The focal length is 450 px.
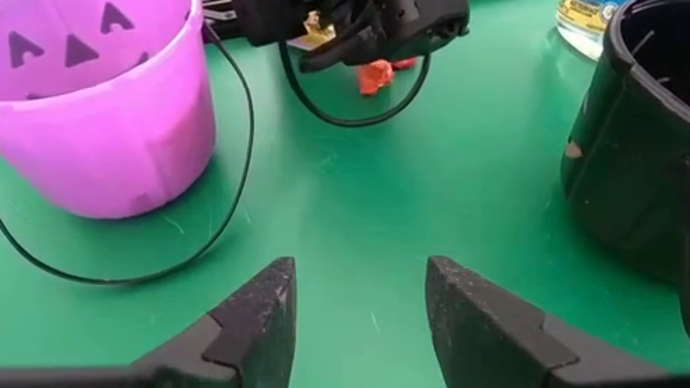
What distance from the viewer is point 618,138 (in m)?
0.270

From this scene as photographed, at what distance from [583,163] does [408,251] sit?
5.14 inches

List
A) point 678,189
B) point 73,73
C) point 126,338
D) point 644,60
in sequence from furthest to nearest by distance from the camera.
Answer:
point 73,73 → point 644,60 → point 126,338 → point 678,189

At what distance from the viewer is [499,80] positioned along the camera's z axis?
471mm

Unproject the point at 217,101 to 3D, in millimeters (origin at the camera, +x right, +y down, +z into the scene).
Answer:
(-128, -93, 447)

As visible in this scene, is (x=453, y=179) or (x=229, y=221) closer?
(x=229, y=221)

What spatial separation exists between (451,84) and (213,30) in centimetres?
27.0

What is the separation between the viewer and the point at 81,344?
0.285 meters

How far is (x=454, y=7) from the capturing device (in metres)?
0.295

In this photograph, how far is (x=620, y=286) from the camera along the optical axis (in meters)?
0.319

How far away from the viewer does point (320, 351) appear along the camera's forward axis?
0.937 ft

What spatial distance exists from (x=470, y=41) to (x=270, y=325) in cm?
50.7

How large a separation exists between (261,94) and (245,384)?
1.383ft

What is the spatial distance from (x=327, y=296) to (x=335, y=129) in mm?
171

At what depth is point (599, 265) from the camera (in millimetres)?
329

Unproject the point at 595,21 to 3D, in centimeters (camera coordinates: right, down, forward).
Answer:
(24.8, -17.1, 46.5)

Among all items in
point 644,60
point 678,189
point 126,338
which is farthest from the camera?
point 644,60

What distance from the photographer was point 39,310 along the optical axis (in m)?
0.300

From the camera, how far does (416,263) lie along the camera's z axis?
0.329 m

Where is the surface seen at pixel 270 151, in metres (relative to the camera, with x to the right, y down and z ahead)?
(-0.067, -0.038, 0.402)

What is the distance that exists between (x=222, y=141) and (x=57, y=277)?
0.173 meters

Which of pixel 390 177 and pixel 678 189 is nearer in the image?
pixel 678 189
